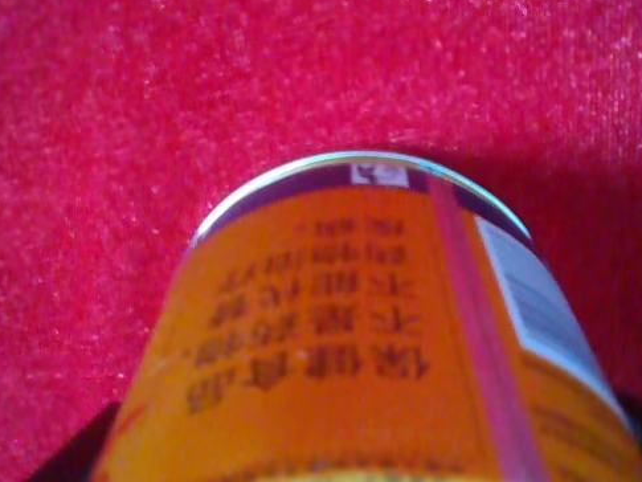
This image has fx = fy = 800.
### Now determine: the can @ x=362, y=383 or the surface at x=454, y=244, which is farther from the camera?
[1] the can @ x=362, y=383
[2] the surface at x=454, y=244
2

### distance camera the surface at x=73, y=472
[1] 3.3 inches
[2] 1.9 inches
1

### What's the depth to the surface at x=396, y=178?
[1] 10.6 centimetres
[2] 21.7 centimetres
1

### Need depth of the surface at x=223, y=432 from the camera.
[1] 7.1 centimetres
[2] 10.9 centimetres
1

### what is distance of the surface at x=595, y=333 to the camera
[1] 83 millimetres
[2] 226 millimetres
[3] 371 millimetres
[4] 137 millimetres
4

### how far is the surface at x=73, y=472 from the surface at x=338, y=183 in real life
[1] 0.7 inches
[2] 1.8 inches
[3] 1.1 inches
2

